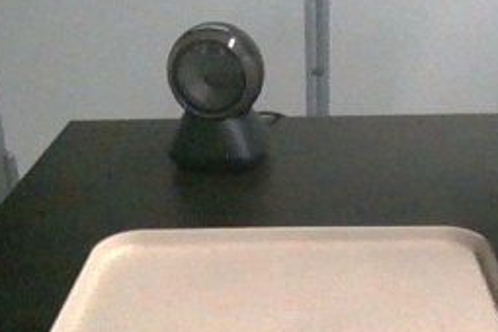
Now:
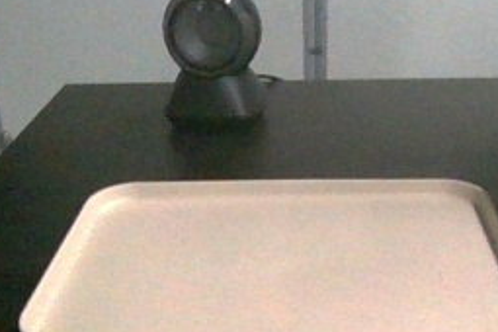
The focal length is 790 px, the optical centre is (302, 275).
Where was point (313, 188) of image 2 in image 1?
[316, 235]
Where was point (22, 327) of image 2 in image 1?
out of view
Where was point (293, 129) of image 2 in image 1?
[296, 170]
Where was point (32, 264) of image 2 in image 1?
[39, 316]
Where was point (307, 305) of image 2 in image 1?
out of view
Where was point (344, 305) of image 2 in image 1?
out of view
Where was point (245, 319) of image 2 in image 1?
out of view
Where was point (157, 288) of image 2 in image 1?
out of view
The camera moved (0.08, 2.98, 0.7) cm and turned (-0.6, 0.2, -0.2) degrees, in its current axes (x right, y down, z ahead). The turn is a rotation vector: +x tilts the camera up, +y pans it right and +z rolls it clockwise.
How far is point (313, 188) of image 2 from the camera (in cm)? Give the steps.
Match in image 1: (316, 235)
Lens distortion: small
Without the rotation = (316, 235) rotated by (0.6, -0.2, 0.2) degrees = (313, 227)
Parallax in y = 227 - 188 = 39 px
Pixels from centre = 227 - 275 = -48 px
Depth = (focal length × move down - pixels from centre × move ahead) / parallax = (790 × 2.98 - (-48) × 0.7) / 39 = (2354.2 - (-33.6)) / 39 = 2387.8 / 39 = 61.2 cm
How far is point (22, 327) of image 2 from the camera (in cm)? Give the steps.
Match in image 1: out of view, so can't triangulate
Estimated depth ≈ 44.3 cm
